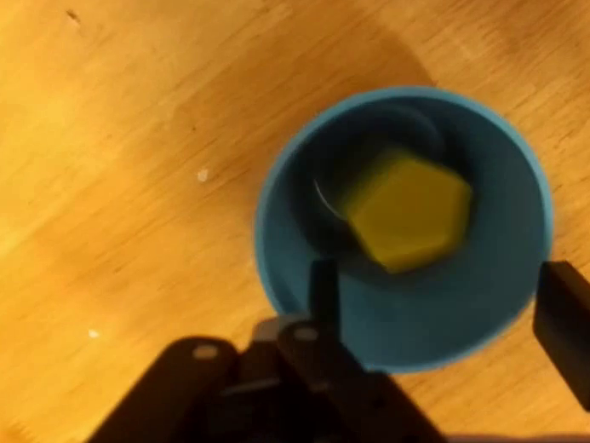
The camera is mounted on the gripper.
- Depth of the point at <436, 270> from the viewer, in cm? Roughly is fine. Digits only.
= 21
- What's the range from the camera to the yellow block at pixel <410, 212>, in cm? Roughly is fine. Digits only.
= 20
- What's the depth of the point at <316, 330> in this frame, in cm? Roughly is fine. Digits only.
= 12
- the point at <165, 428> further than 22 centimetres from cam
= No
